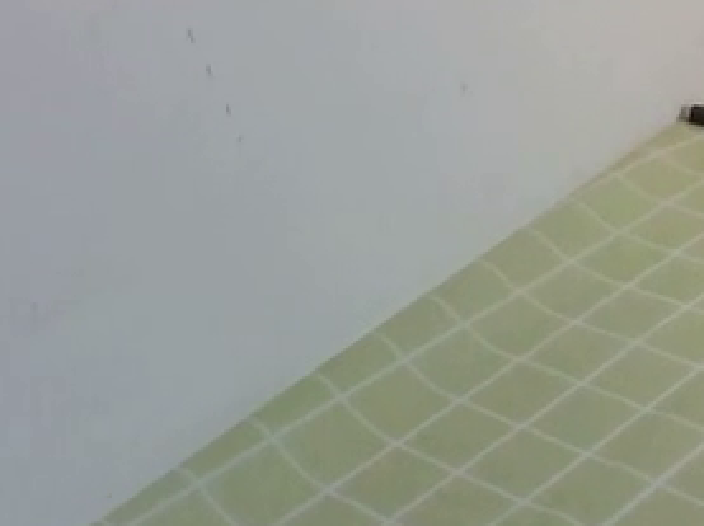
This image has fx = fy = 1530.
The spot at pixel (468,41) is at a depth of 0.822 meters.
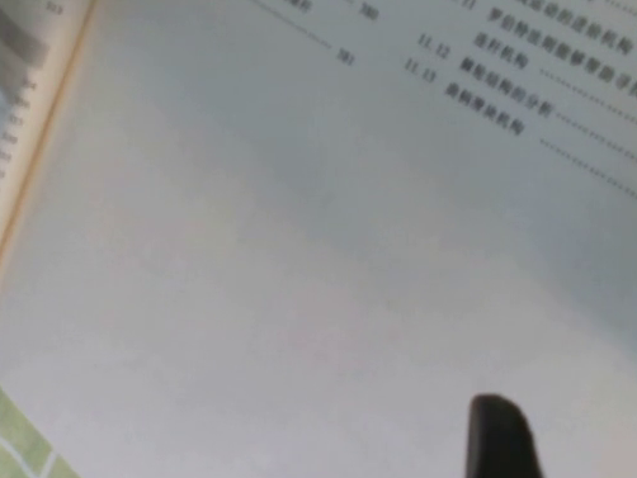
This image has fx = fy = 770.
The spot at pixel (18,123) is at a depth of 0.219 meters.
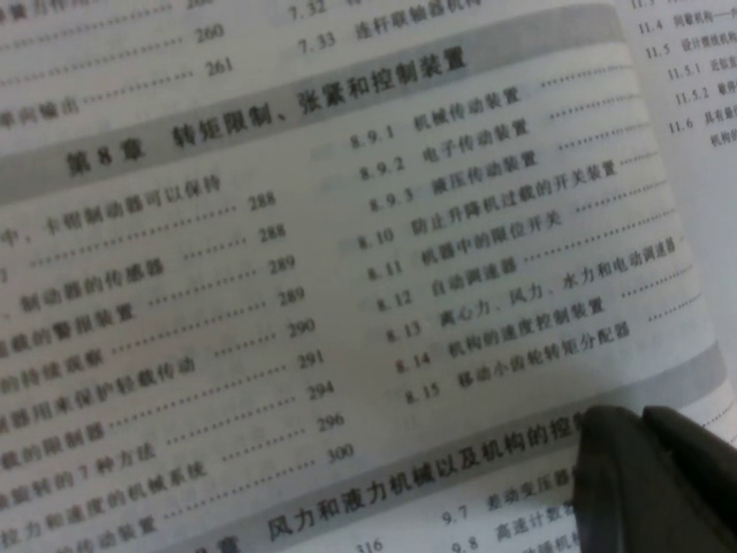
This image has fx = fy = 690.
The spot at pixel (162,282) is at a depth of 0.123 meters.
